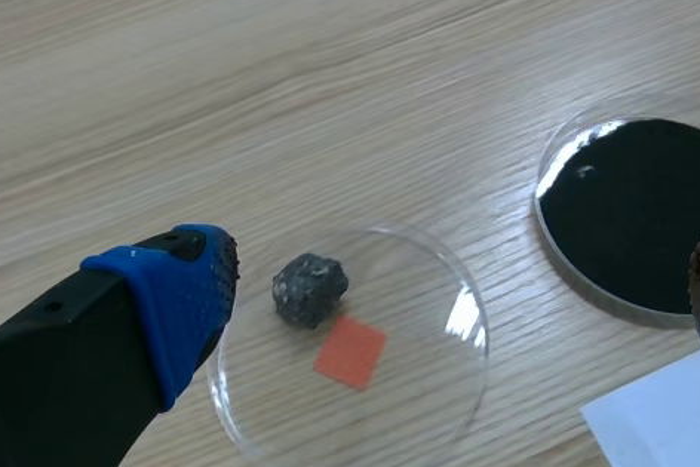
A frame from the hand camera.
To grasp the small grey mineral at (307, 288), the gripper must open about 3 centimeters.
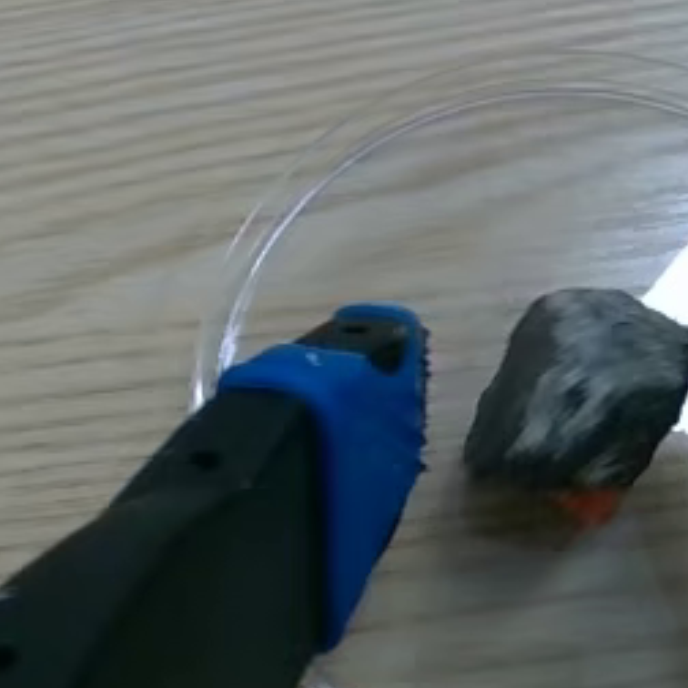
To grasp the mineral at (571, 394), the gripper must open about 2 centimeters.
